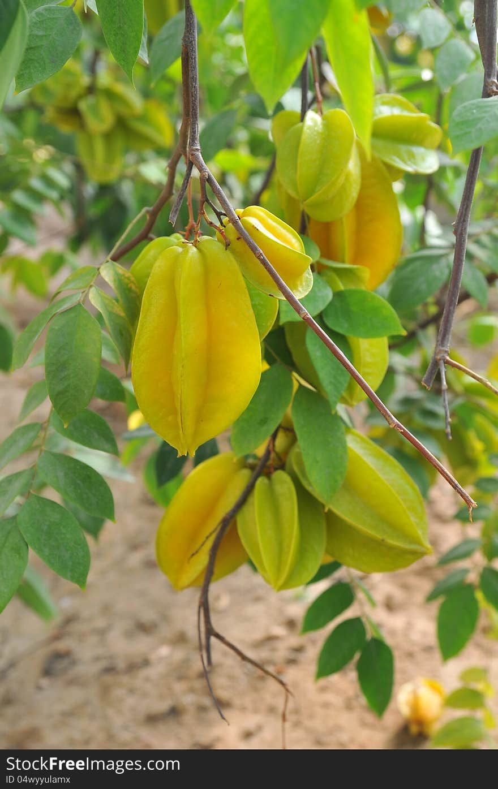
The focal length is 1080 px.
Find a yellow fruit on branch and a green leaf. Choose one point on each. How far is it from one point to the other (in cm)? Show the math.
Yellow fruit on branch: pixel (195, 345), depth ≈ 48.6 cm
Green leaf: pixel (72, 361), depth ≈ 53.4 cm
Offset across the image ≈ 6.4 cm
Depth offset = 53.4 − 48.6 = 4.8 cm
Total distance = √(offset across the image² + depth offset²) = √(6.4² + 4.8²) = 8.0 cm
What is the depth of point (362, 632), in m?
0.789
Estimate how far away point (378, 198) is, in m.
0.636
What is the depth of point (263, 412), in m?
0.600
